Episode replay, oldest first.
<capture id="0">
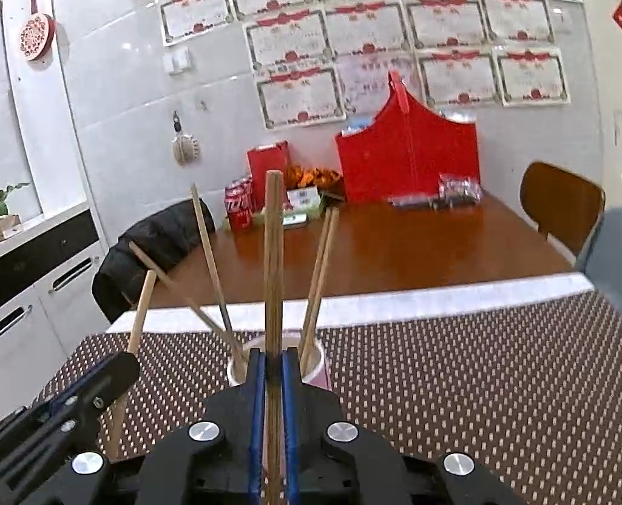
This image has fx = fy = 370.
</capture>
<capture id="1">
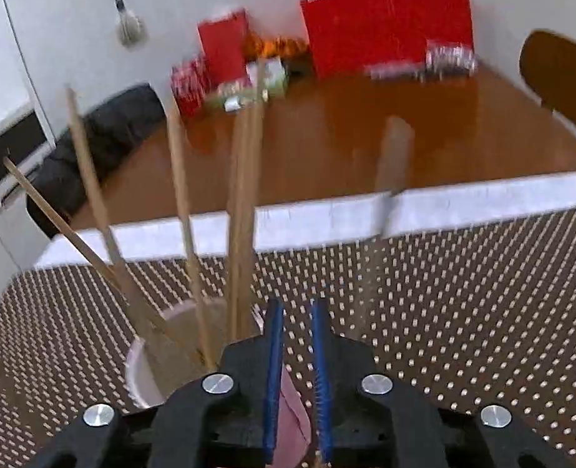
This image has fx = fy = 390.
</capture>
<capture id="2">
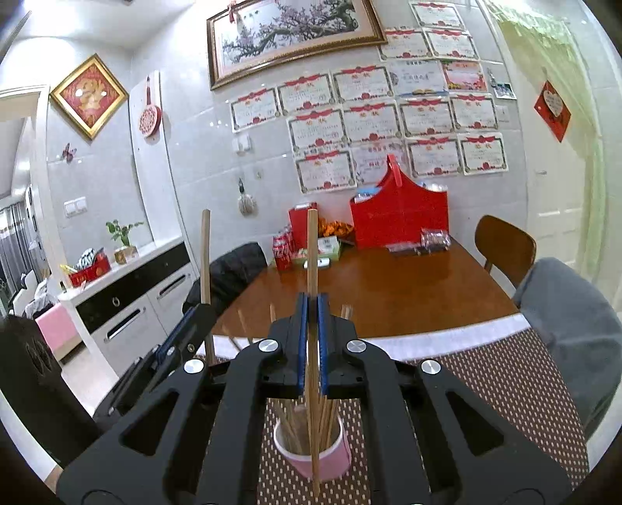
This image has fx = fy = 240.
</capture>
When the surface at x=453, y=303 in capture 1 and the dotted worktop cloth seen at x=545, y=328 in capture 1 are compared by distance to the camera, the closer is the dotted worktop cloth seen at x=545, y=328 in capture 1.
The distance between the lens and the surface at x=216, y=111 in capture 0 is 1.228m.
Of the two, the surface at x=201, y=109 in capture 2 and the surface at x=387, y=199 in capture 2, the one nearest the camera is the surface at x=387, y=199 in capture 2.
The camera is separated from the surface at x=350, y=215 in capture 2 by 1.168m.
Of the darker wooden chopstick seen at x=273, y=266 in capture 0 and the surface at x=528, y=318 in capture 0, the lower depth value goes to the darker wooden chopstick seen at x=273, y=266 in capture 0.
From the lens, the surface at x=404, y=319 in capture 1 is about 0.301m away.
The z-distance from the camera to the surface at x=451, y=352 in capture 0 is 0.412m.
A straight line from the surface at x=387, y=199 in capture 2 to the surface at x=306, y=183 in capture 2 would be 0.431m long.
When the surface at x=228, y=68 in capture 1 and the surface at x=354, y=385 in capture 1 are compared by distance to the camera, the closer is the surface at x=354, y=385 in capture 1.
